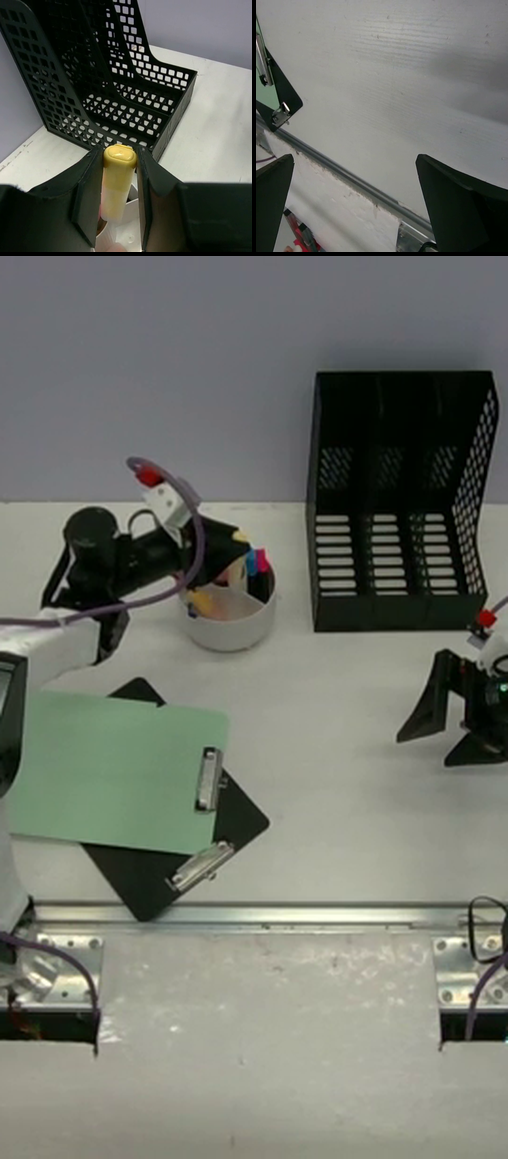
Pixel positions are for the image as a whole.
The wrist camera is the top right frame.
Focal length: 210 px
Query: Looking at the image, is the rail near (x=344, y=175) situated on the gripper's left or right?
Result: Left.
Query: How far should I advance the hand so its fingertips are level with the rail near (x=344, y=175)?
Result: 10.7cm.
